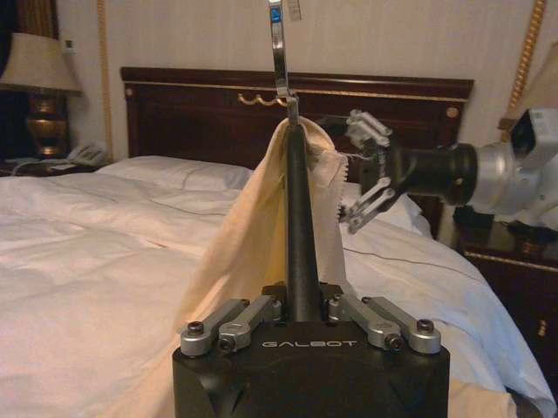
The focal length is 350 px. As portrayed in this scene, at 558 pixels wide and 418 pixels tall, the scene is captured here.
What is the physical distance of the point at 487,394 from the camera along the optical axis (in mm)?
505

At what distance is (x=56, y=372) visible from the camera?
0.511 meters

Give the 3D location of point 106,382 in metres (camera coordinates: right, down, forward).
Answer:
(-0.256, 0.251, 0.501)

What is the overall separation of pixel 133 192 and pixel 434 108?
1.383m

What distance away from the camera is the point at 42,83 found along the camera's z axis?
202.3 cm

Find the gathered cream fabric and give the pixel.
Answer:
(262, 226)

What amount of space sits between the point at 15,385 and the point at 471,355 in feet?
2.374

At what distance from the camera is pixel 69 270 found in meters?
0.793

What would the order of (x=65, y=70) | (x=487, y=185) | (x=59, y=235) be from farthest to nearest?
(x=65, y=70)
(x=59, y=235)
(x=487, y=185)

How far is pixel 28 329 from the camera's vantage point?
0.578 metres

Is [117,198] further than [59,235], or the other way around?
[117,198]

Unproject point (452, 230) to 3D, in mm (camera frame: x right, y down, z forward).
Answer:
(858, 88, 1710)

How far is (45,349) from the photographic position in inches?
21.45

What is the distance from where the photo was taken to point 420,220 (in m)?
1.524

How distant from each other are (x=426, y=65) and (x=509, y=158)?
4.975 ft

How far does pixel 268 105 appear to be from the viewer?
1.865 m

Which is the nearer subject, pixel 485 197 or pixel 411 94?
pixel 485 197

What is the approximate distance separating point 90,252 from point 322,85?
1.337 m
